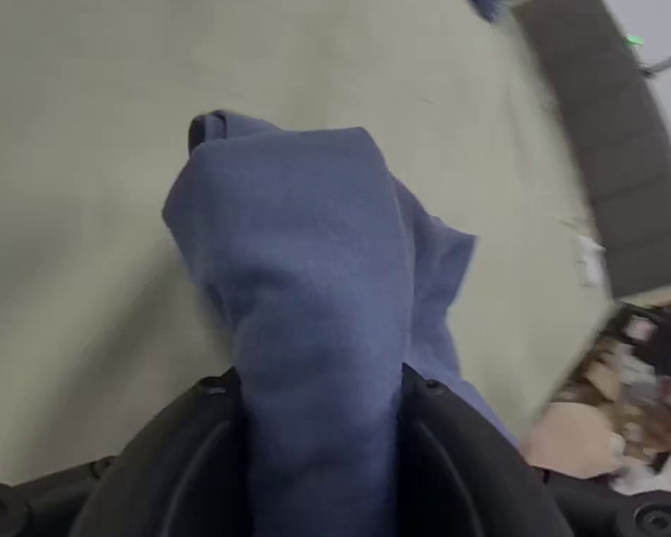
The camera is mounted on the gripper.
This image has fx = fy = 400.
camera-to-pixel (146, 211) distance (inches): 7
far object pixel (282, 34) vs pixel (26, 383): pixel (282, 34)
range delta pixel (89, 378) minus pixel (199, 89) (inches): -2
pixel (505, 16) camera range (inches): 40
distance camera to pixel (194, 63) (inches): 8
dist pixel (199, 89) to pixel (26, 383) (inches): 7
